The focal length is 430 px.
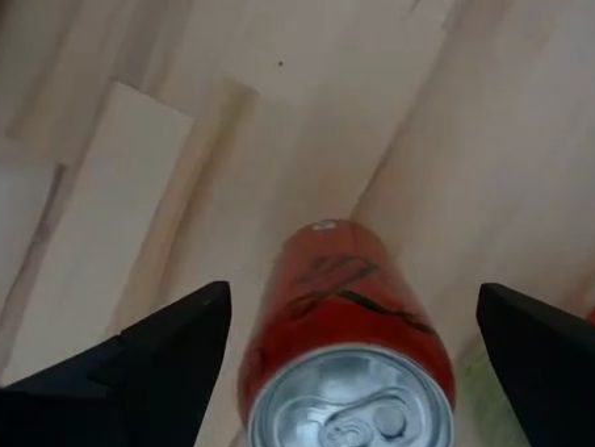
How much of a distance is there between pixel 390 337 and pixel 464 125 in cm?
14.7

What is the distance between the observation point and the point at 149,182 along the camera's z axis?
22.3cm

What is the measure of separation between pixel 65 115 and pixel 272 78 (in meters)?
0.105

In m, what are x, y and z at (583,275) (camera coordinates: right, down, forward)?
(0.159, 0.029, 0.226)

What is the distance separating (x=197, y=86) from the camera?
21.2 cm

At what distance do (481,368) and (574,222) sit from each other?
0.096 m

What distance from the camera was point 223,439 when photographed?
0.832 ft

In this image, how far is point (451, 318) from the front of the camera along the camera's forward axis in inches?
9.19

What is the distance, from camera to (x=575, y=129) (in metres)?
0.210

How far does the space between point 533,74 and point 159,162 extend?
193 millimetres

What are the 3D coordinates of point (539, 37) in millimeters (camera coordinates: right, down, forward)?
(118, -91, 201)

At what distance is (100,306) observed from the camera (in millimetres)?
238

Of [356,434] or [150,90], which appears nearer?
[356,434]

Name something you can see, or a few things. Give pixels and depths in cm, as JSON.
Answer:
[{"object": "red cola can", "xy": [344, 333], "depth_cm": 10.3}]

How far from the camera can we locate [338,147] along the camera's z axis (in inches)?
8.51

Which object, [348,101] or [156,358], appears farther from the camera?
[348,101]

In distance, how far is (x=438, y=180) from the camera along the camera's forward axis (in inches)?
8.57

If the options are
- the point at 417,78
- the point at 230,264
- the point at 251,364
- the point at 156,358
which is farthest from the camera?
the point at 230,264
